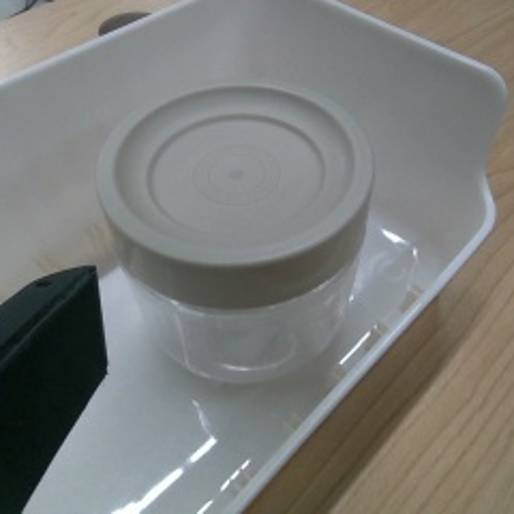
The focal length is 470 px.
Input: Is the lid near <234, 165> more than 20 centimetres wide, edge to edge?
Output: No
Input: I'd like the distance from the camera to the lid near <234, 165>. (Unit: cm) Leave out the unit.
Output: 13.9
